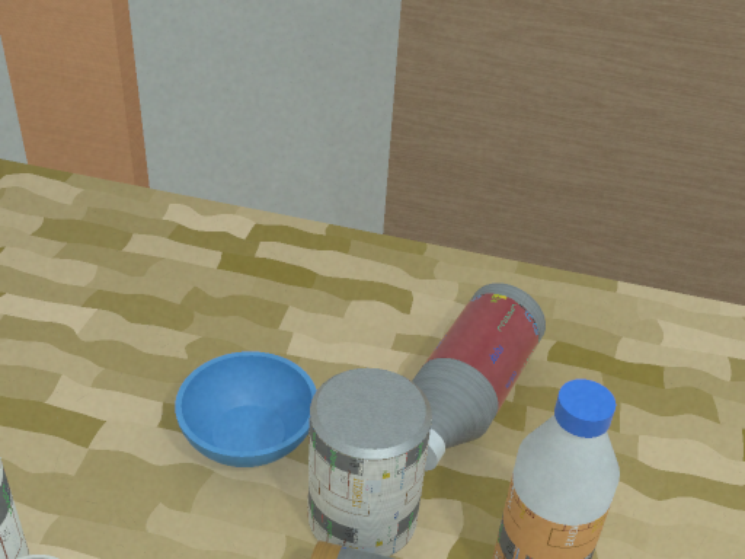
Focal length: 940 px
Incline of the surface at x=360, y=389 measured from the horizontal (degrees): 0
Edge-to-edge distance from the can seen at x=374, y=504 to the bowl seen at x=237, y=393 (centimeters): 2
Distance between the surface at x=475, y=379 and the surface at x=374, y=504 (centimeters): 13
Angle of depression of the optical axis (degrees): 40
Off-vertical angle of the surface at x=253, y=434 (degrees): 90
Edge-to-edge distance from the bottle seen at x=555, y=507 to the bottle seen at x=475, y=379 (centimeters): 6
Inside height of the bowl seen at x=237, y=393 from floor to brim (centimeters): 3
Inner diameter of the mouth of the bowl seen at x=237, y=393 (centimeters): 9
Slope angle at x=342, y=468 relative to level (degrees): 90
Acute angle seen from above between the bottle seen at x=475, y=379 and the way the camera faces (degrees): 26
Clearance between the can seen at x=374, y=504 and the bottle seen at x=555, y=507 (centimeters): 5
